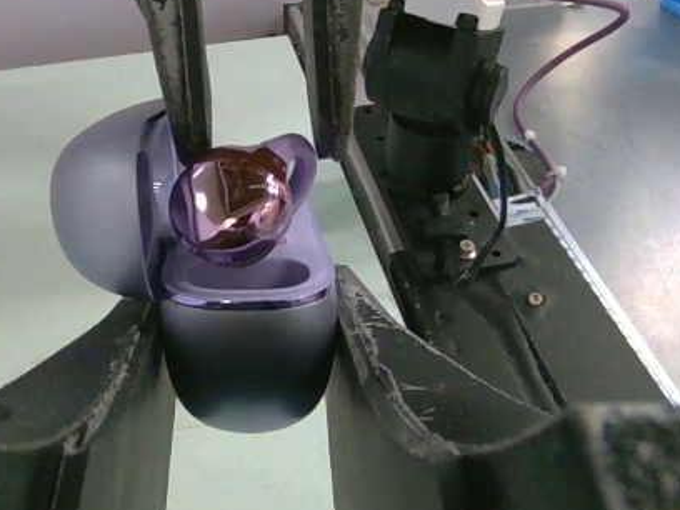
would the glossy purple earbud at <242, 189> be more than 0.04 m across
Return a boolean.
Answer: False
What's the z-distance of the glossy purple earbud at <242, 189> from the camera? (in meters)
Answer: 0.109
